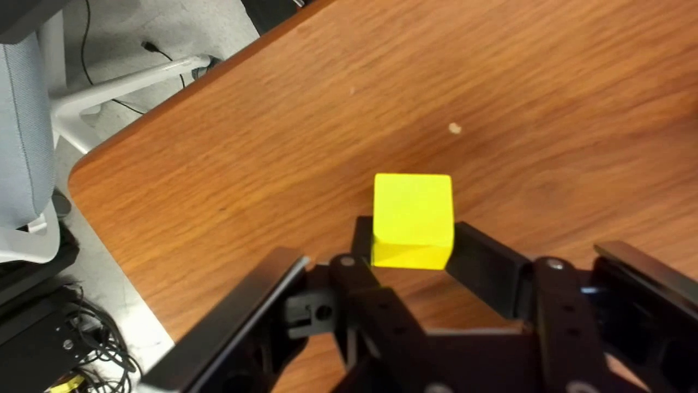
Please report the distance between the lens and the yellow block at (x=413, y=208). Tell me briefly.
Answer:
14.9 cm or so.
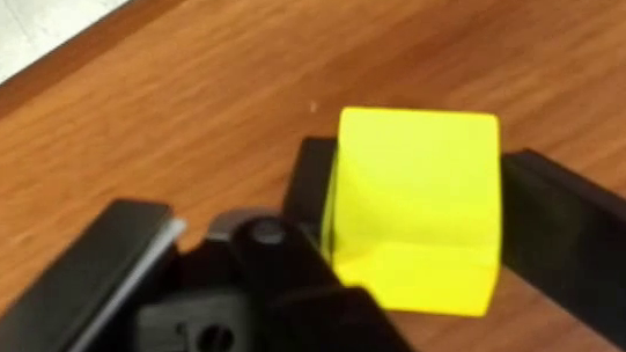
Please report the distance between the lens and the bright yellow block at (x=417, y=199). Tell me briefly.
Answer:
14.7 cm or so.
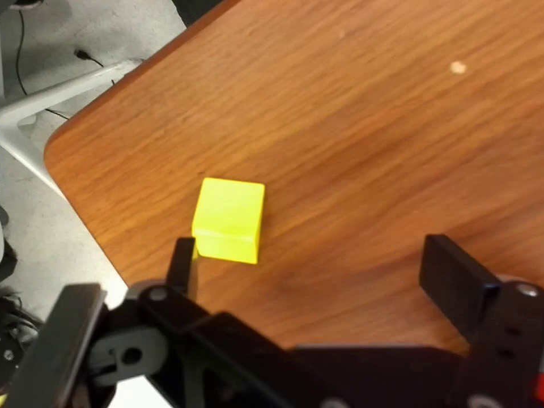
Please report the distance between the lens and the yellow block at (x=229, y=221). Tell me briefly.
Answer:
18.3 cm or so.
